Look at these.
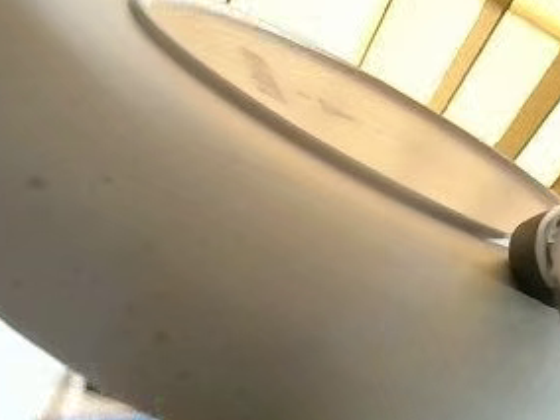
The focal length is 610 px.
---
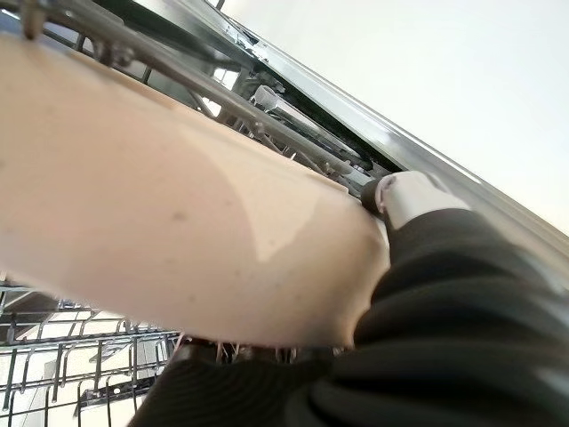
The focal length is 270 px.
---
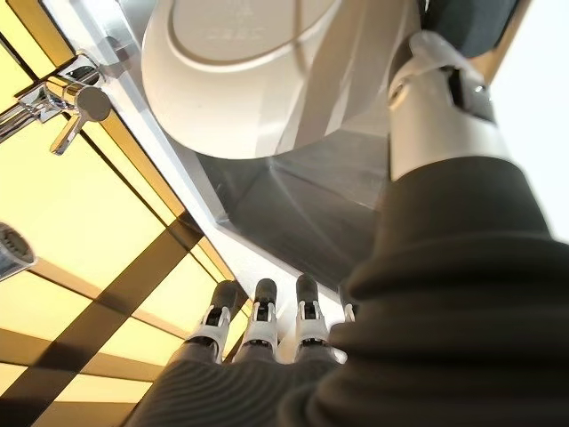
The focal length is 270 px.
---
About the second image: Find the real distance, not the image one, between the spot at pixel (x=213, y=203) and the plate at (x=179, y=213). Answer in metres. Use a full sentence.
distance from the spot at pixel (x=213, y=203) to the plate at (x=179, y=213) is roughly 0.01 meters
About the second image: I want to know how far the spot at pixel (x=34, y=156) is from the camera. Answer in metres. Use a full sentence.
The picture puts the spot at pixel (x=34, y=156) at a depth of 0.06 meters.
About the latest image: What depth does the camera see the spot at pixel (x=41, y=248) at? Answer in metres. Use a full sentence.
The distance between the lens and the spot at pixel (x=41, y=248) is 0.48 meters.
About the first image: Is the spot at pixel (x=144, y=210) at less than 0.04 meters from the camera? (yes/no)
no
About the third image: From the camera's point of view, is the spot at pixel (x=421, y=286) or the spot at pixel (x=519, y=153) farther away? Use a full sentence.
Depth comparison of the spot at pixel (x=519, y=153) and the spot at pixel (x=421, y=286): the farther is the spot at pixel (x=519, y=153).
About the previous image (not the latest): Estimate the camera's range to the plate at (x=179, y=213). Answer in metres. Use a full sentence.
The estimated depth of the plate at (x=179, y=213) from the camera is 0.07 meters.
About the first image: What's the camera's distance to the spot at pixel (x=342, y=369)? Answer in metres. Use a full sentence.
The distance from the camera to the spot at pixel (x=342, y=369) is 0.08 meters.
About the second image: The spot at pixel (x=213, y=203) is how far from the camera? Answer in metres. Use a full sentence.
The camera sees the spot at pixel (x=213, y=203) at a depth of 0.08 meters.
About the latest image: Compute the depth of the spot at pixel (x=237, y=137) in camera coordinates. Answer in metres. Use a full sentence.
The z-distance from the camera to the spot at pixel (x=237, y=137) is 0.17 meters.
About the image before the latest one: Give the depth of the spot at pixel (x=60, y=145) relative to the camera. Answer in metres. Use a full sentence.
The depth at the spot at pixel (x=60, y=145) is 0.07 meters.
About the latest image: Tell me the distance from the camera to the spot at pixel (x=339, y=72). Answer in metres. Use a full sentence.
From the lens, the spot at pixel (x=339, y=72) is about 0.15 meters away.
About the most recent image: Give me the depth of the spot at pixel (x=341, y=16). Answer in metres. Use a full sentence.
The distance from the camera to the spot at pixel (x=341, y=16) is 0.14 meters.
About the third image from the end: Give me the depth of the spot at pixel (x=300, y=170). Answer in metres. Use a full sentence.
The depth of the spot at pixel (x=300, y=170) is 0.09 meters.
